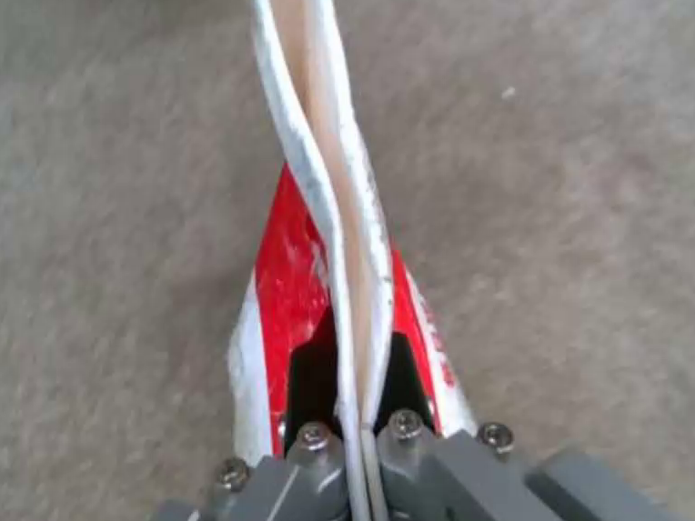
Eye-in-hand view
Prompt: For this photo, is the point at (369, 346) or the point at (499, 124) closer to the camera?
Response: The point at (369, 346).

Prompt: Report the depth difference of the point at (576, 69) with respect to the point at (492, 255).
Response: Around 6.4 cm.

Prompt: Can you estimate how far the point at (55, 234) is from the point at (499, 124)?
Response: Around 20.8 cm.

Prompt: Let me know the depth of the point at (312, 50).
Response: Around 12.4 cm.

